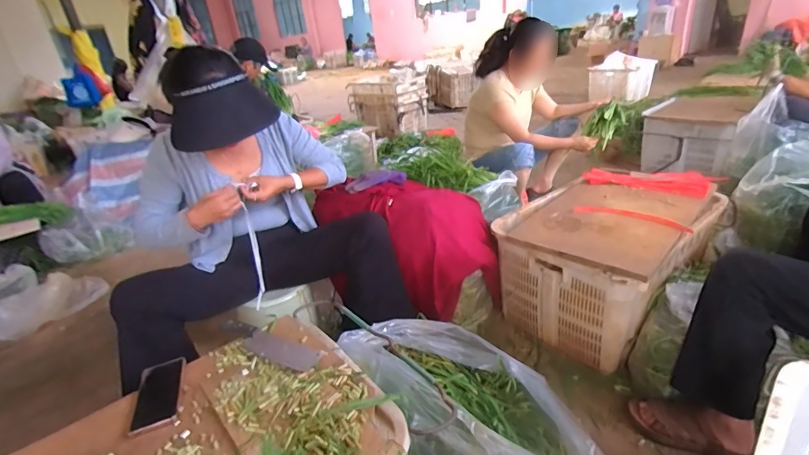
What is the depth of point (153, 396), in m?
0.759
